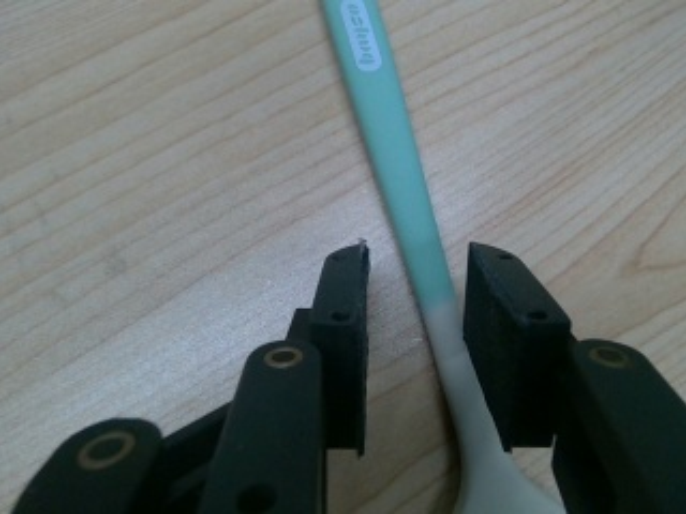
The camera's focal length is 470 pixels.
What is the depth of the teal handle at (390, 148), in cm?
12.0
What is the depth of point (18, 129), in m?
0.128
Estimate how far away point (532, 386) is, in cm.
7.4
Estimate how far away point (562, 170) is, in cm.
12.7
